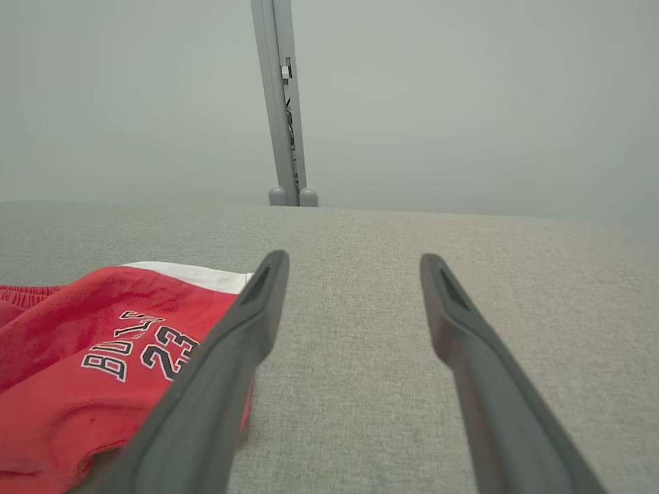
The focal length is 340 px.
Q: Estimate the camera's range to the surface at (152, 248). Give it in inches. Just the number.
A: 14.2
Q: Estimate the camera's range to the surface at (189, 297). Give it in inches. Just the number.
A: 9.8
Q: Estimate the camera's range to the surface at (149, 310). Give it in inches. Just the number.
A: 9.3
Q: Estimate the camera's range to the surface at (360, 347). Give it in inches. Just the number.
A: 9.4
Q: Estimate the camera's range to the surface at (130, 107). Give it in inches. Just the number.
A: 27.1
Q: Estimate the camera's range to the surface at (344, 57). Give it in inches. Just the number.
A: 22.2
